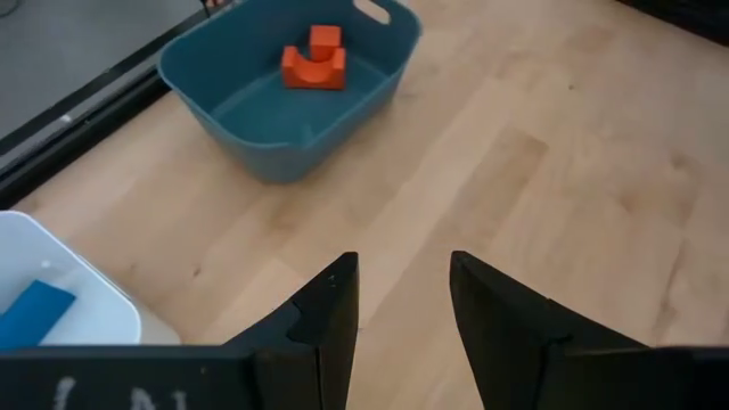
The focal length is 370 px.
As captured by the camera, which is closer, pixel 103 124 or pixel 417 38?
pixel 417 38

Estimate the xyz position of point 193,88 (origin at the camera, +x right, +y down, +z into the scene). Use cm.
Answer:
(-15.7, -10.9, 33.1)

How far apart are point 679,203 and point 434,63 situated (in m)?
0.281

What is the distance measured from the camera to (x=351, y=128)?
0.341 metres

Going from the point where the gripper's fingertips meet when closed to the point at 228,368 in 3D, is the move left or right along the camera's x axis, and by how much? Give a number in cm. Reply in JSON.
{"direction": "left", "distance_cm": 2.3}

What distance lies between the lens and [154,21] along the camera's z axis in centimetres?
165.4

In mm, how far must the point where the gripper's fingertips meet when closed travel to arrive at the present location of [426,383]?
193

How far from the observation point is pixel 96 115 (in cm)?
34.2

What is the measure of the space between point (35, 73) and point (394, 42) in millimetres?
1795

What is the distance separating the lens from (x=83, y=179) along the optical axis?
329 mm

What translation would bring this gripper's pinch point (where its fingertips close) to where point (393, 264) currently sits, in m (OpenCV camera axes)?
(0.011, 0.027, 0.197)

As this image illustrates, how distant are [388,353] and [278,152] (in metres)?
0.171

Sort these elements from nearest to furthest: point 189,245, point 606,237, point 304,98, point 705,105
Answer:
point 189,245
point 606,237
point 304,98
point 705,105

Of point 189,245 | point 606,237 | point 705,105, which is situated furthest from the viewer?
point 705,105

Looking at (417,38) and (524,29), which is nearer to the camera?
(417,38)

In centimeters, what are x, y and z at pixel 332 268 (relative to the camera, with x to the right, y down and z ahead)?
(-0.9, 1.5, 9.3)

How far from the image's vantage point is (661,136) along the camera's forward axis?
0.384 metres

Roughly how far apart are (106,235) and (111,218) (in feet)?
0.052

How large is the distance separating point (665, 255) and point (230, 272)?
1.227 ft

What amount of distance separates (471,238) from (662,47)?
0.374 meters

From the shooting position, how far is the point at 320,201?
330 millimetres

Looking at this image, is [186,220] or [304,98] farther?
[304,98]

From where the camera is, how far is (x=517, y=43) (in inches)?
17.24

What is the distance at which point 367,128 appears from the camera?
1.213 ft

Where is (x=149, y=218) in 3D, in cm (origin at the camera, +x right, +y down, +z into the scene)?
(-18.7, 0.8, 31.5)

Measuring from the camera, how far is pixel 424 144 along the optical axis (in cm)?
36.4

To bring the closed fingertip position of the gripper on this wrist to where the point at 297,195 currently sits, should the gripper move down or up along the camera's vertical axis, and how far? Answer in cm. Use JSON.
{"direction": "up", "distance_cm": 3.1}
